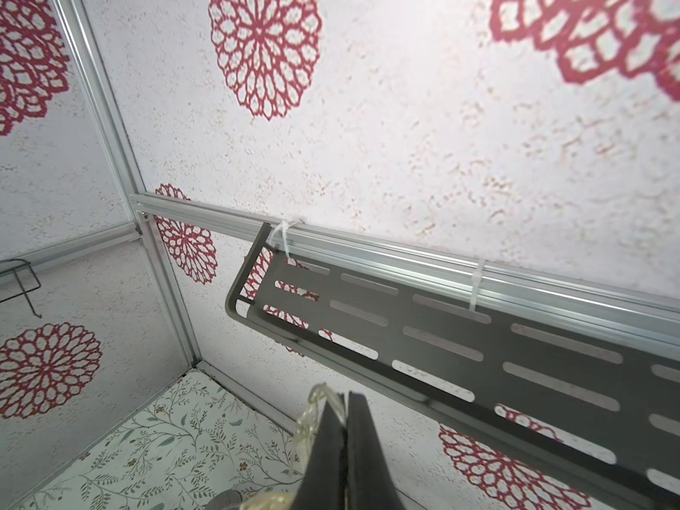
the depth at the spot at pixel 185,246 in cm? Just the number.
62.7

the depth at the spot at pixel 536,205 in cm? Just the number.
23.6

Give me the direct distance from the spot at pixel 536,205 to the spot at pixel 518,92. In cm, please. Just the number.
8.6

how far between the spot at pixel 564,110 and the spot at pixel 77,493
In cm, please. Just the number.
87.6

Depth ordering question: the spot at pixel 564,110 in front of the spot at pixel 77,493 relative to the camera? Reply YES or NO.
YES

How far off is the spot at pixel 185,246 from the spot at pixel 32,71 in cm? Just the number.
35.4

